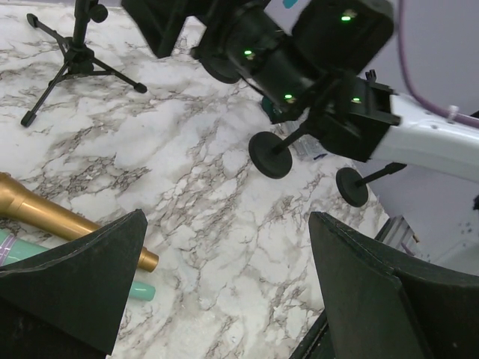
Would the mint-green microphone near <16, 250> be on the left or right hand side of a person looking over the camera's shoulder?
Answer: left
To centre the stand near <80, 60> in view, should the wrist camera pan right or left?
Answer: left
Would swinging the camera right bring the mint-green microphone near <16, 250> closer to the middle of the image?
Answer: no
